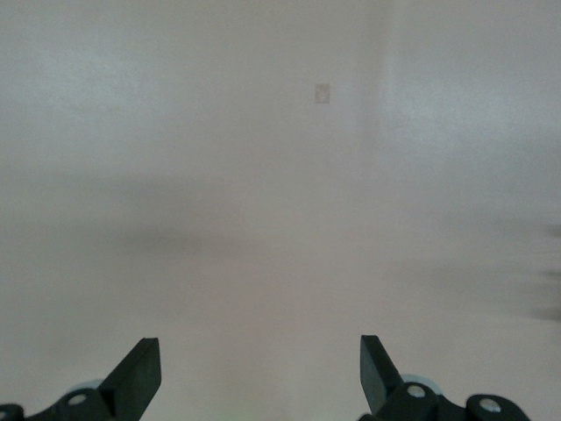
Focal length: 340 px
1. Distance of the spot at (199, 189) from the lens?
about 56.5cm
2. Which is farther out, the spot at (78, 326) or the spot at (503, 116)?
the spot at (78, 326)
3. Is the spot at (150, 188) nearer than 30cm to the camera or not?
no
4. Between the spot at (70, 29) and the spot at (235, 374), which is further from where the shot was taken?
the spot at (235, 374)
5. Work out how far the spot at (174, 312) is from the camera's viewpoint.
about 60.9cm
